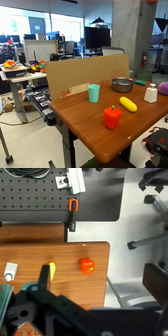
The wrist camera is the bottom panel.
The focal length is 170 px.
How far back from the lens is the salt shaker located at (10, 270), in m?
0.518

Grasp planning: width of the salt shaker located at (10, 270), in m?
0.035

